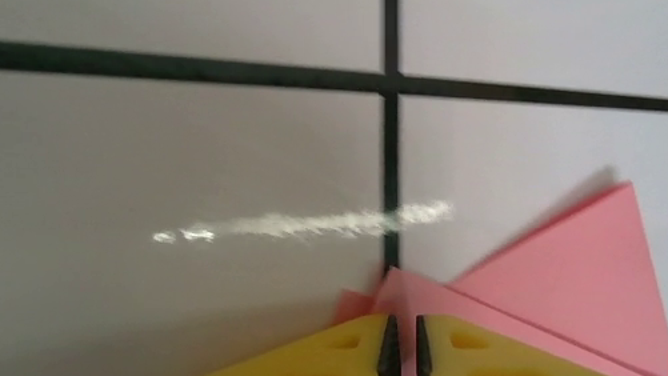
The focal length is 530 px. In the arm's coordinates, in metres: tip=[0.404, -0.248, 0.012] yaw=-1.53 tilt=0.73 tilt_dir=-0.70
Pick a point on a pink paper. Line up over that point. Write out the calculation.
Pink paper: pixel (576, 279)
Where the gripper would land: (396, 333)
Error right in the image ≈ 0.048 m
Error up in the image ≈ 0.005 m
Image right, in the arm's axes = (cos(yaw), sin(yaw)) = (cos(-1.53), sin(-1.53)) = (0.041, -0.999)
Image up, in the arm's axes = (-sin(yaw), cos(yaw)) = (0.999, 0.041)
Move = error right × image right + error up × image up = 0.048 × (0.041, -0.999) + 0.005 × (0.999, 0.041) = (0.007, -0.048) m
Target = tip + move = (0.404, -0.248) + (0.007, -0.048) = (0.411, -0.296) m
Distance to move = √(0.007² + (-0.048)²) = 0.049 m
Lined up to begin with (within 0.02 m)? 0.049 ≥ 0.02, so no
